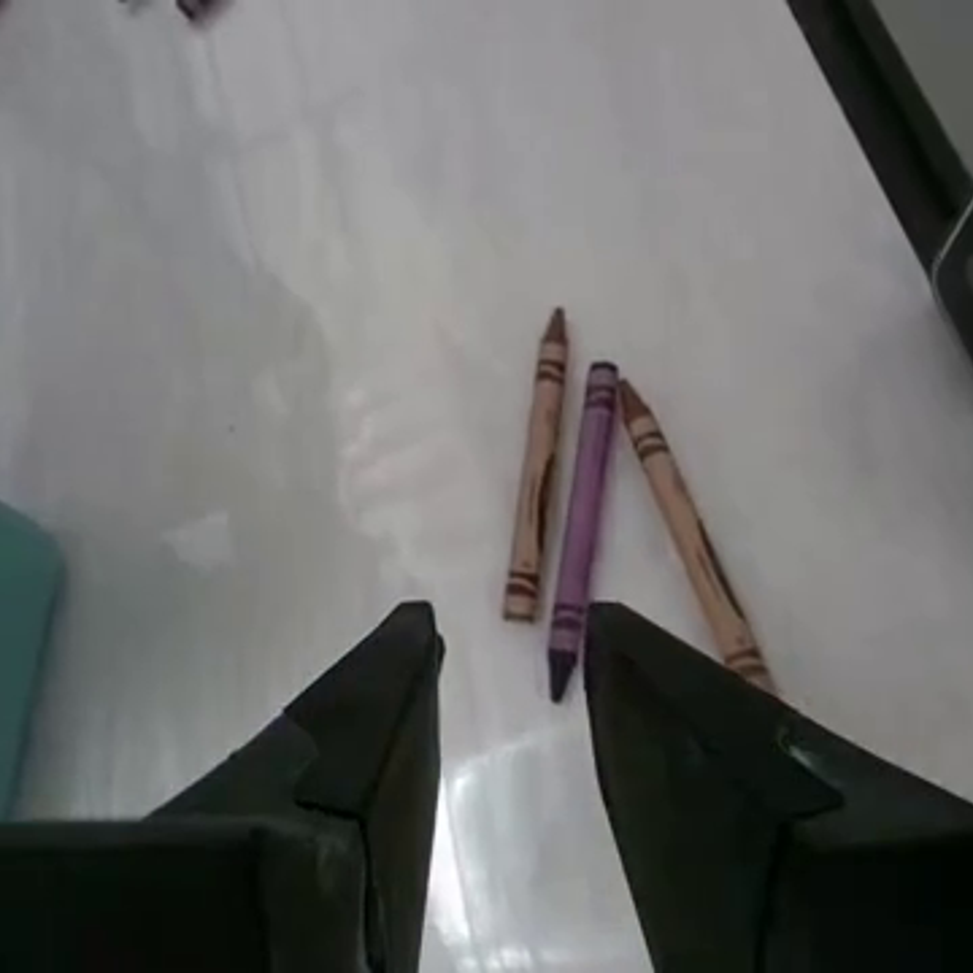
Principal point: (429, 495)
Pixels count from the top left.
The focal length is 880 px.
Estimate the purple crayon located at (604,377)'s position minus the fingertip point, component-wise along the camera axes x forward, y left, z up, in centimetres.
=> [13.8, -3.9, 5.2]
